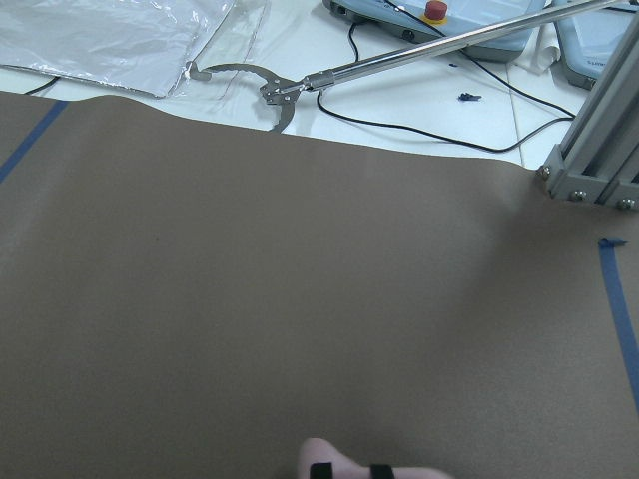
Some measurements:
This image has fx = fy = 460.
For this image, is the spot at 610,193 less than 590 millimetres away from the camera? (yes/no)
Yes

Would the spot at 5,22 be farther from the viewpoint than the spot at 283,174? (yes/no)
Yes

Depth reading at the spot at 440,89? Answer in a sentence.
By my estimate, the spot at 440,89 is 594 millimetres from the camera.

How far do you reckon the spot at 440,89 is from the spot at 283,174? Answer in a sentence.
From the spot at 440,89 to the spot at 283,174 it is 354 millimetres.

what depth is the spot at 297,46 at
Answer in a sentence.
The spot at 297,46 sits 636 millimetres from the camera.

